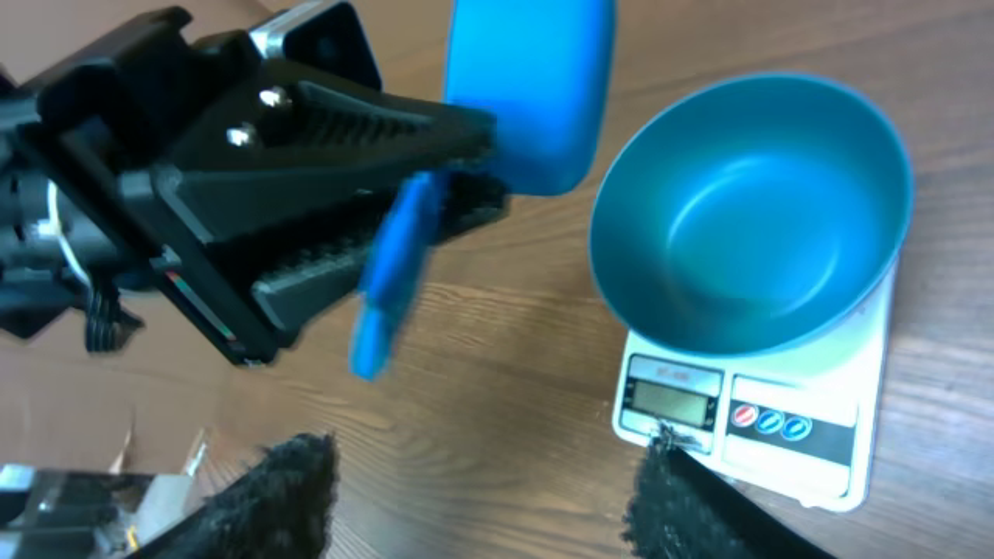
In terms of distance from the camera, is the blue plastic handled scoop near <530, 47> closer or farther than the white scale near <774, 410>?
Answer:
closer
in the picture, is the blue plastic handled scoop near <530, 47> down or up relative to the white scale near <774, 410>?
Answer:
up
Seen in this image, does the gripper lie right or left of the white scale near <774, 410>?
Answer:
left
In terms of the image's left and right, which way does the white scale near <774, 410> go to reach the blue plastic handled scoop near <530, 47>?
Answer:
left
